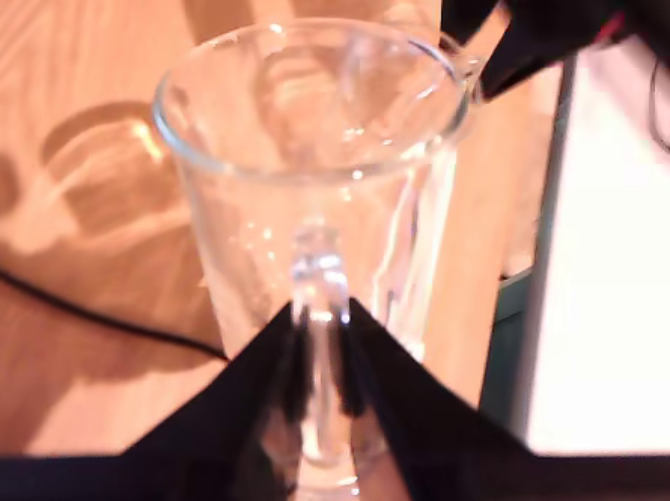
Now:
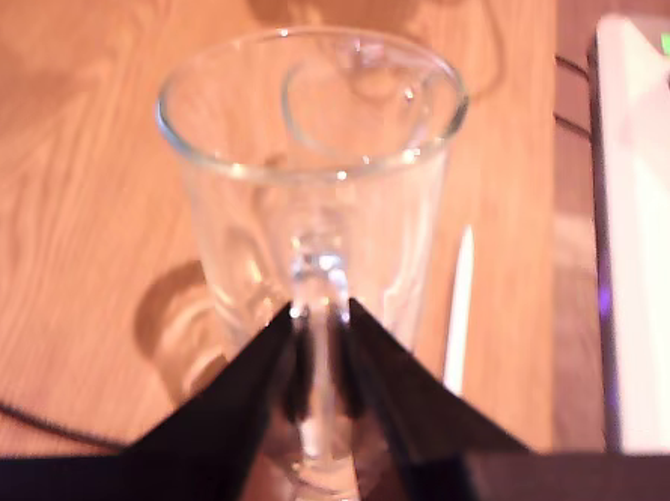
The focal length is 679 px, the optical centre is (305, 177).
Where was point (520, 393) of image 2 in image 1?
[473, 304]
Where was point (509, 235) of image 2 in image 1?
[485, 160]
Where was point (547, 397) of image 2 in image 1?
[493, 309]
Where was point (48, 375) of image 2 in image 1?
[76, 264]
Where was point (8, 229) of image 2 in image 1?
[19, 108]
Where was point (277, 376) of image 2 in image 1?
on the gripper
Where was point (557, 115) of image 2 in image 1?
hidden
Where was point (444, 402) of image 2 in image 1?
on the gripper
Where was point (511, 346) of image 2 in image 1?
[472, 264]
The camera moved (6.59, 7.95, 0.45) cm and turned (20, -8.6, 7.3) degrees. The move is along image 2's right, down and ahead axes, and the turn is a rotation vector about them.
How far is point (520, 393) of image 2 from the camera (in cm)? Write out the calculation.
Same point in image 1: (473, 304)
Lens distortion: small
With the camera's turn undone = (473, 304) rotated by (-20, 8.6, -7.3) degrees = (655, 558)
Disparity in y = 558 − 393 = 165 px
Pixels from centre = 558 − 177 = 381 px
Depth = (focal length × move down − pixels from centre × move ahead) ÷ disparity = (679 × 7.95 − 381 × 0.45) ÷ 165 = (5398.05 − 171.45) ÷ 165 = 5226.6 ÷ 165 = 31.7 cm
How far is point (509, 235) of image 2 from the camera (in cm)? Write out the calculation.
Same point in image 1: (485, 160)
Lens distortion: small
With the camera's turn undone = (485, 160) rotated by (-20, 8.6, -7.3) degrees = (624, 378)
Disparity in y = 378 − 235 = 143 px
Pixels from centre = 378 − 177 = 201 px
Depth = (focal length × move down − pixels from centre × move ahead) ÷ disparity = (679 × 7.95 − 201 × 0.45) ÷ 143 = (5398.05 − 90.45) ÷ 143 = 5307.6 ÷ 143 = 37.1 cm
